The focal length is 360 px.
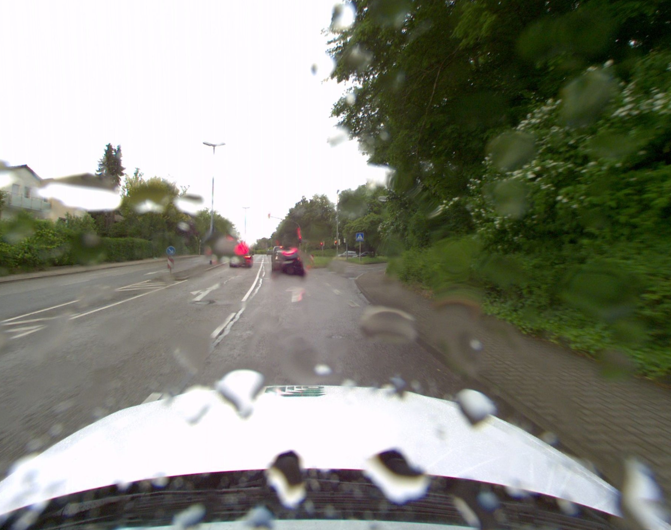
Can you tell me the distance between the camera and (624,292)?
4995mm

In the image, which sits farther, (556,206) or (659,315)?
(556,206)

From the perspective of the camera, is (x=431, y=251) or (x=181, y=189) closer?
(x=431, y=251)

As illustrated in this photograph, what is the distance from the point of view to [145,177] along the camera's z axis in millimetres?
43934

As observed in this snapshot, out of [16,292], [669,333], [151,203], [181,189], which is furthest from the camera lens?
[181,189]

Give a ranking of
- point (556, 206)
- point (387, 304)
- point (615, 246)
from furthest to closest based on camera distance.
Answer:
point (387, 304), point (556, 206), point (615, 246)

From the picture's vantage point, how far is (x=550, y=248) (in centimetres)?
730

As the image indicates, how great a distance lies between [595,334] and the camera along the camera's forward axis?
5332mm

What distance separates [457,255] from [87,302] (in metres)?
10.8

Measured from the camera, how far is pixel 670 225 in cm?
538

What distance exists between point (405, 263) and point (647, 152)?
32.1 ft

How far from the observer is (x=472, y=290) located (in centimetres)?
959

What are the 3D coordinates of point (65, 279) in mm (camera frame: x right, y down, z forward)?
(-13809, 747, 16877)

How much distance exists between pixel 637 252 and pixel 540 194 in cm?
180

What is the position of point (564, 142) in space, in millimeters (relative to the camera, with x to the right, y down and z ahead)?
(3633, -1982, 6335)

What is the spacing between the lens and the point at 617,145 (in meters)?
5.53

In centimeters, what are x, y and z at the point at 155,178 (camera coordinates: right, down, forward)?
(-2452, -1157, 4581)

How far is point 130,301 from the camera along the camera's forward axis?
1012 centimetres

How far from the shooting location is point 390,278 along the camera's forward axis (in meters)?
19.4

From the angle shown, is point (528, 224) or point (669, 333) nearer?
point (669, 333)

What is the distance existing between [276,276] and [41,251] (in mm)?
14552

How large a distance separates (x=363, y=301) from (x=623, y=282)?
23.8ft

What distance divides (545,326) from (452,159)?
8449 millimetres
